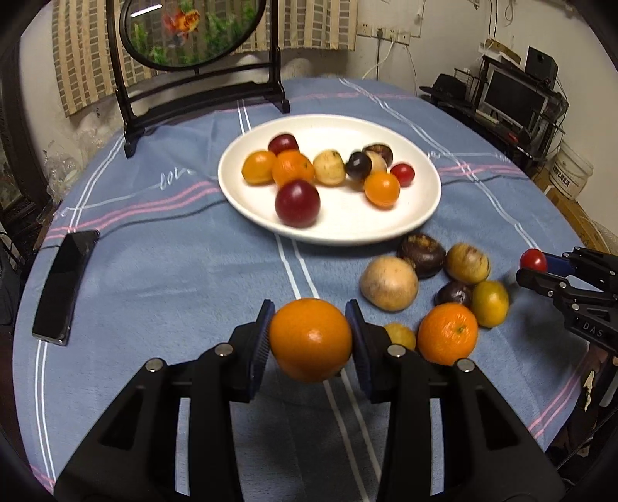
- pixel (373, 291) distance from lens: 6.5 in.
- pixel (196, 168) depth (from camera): 11.2 in.
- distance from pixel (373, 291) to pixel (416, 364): 3.9 in.
